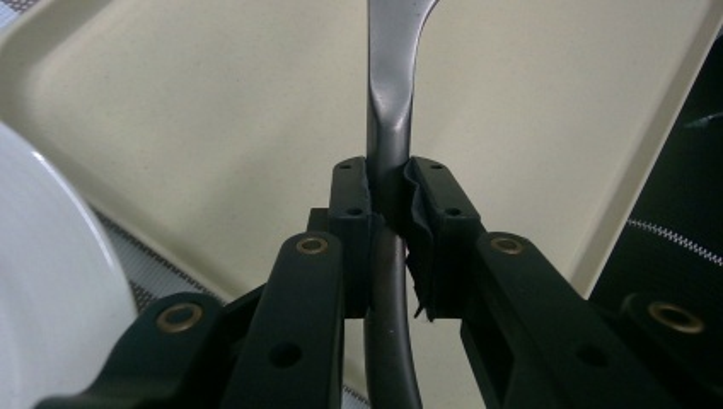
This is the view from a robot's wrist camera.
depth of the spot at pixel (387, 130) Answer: ~10.1 cm
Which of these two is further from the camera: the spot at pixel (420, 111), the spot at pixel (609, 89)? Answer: The spot at pixel (609, 89)
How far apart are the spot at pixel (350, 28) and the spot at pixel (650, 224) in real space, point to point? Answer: ~21.0 cm
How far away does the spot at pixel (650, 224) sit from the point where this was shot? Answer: ~22.3 cm
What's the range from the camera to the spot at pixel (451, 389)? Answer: ~17.9 cm
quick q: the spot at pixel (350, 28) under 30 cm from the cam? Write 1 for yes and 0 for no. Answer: 1
